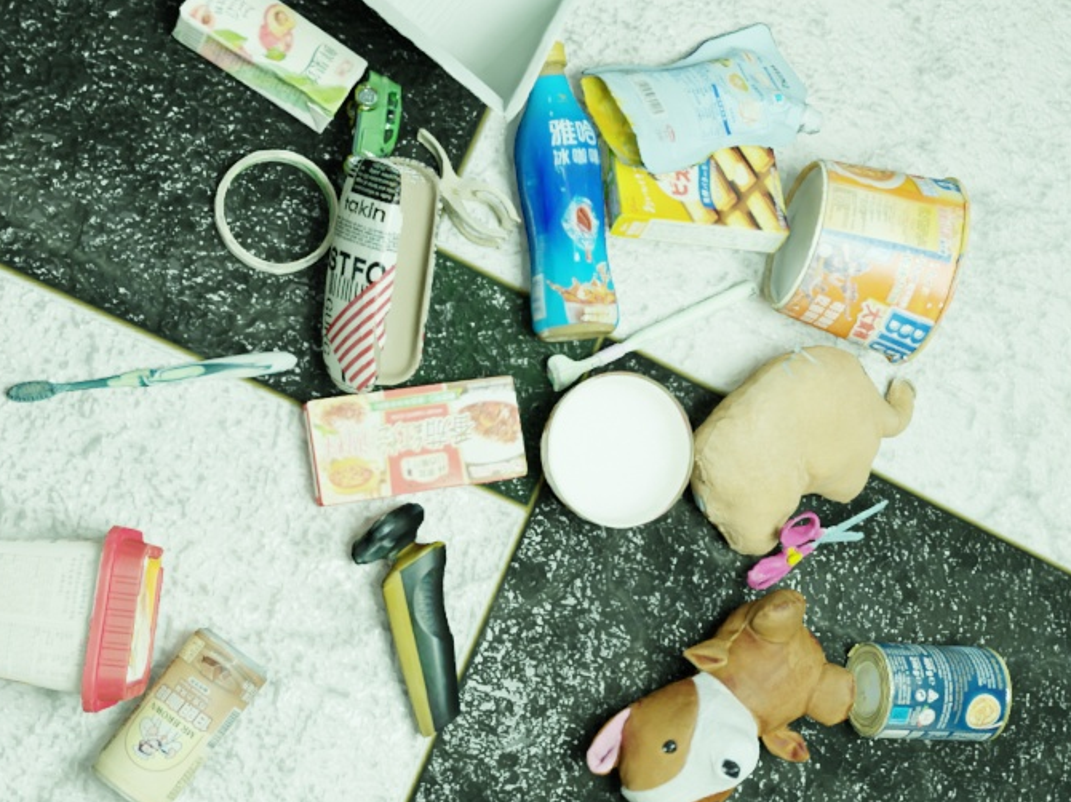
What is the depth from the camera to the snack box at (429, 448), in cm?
105.4
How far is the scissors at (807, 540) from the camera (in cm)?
113.3
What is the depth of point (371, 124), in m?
1.027
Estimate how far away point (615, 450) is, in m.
1.055
